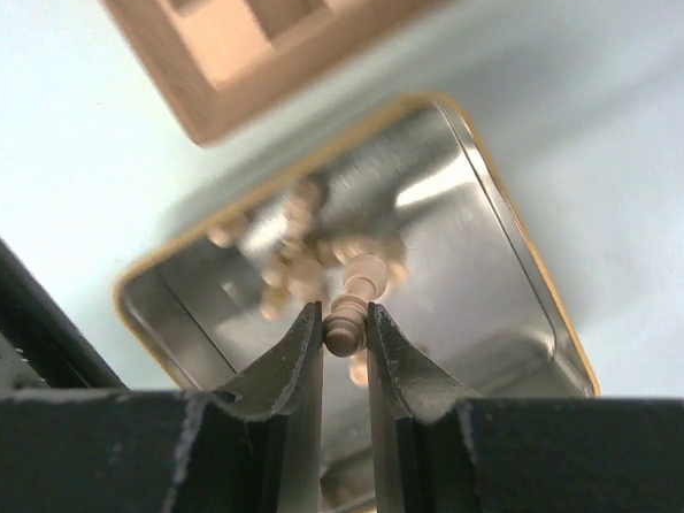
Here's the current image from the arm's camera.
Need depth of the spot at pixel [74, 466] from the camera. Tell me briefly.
Roughly 3.2 cm from the viewpoint.
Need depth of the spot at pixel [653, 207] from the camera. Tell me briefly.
Roughly 24.2 cm from the viewpoint.
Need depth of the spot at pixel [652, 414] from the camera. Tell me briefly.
Roughly 3.3 cm from the viewpoint.
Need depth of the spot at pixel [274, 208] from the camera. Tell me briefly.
Roughly 24.6 cm from the viewpoint.
